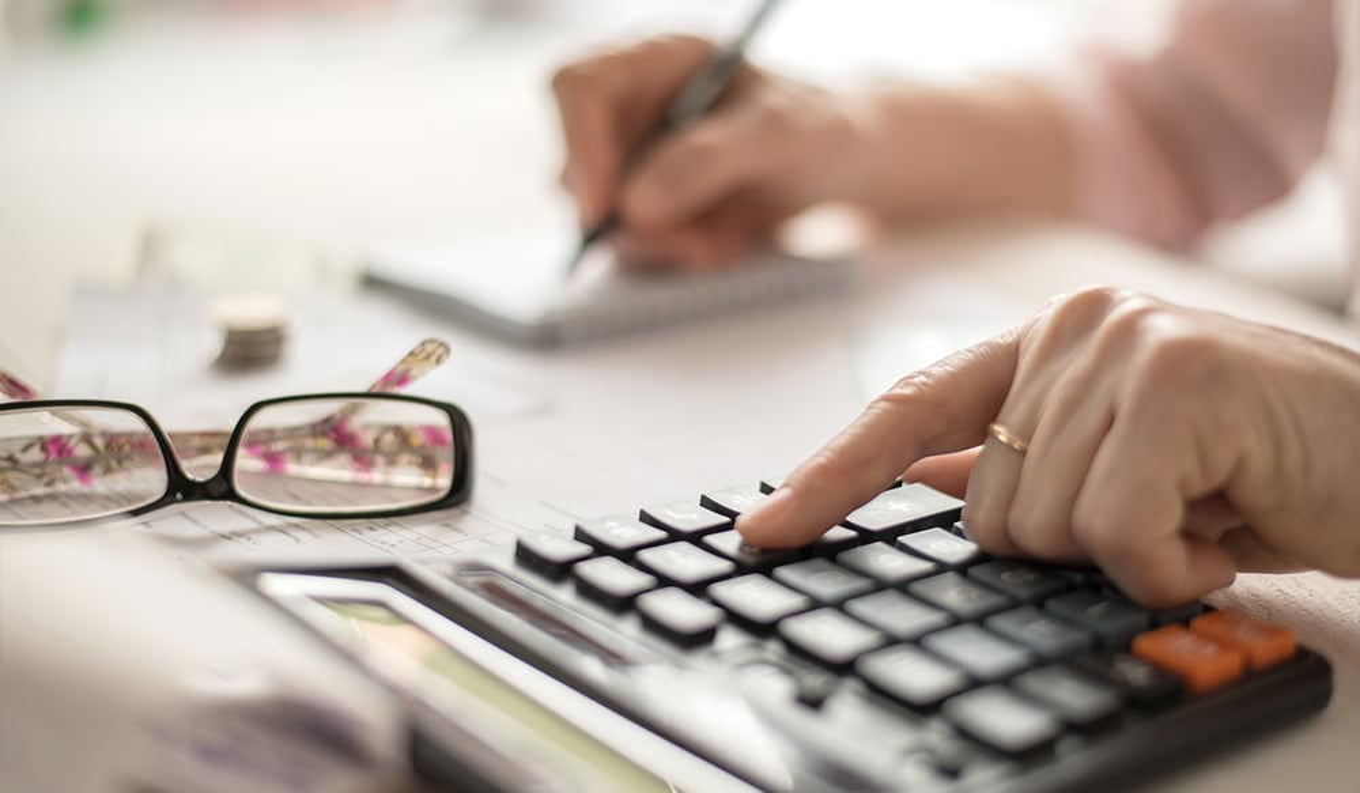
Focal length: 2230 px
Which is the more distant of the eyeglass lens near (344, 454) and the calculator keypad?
eyeglass lens
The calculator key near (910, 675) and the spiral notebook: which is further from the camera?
spiral notebook
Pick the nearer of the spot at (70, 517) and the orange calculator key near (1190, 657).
orange calculator key near (1190, 657)
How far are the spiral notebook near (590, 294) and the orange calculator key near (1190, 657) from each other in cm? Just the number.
28.0
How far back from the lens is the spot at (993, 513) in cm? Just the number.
41.6
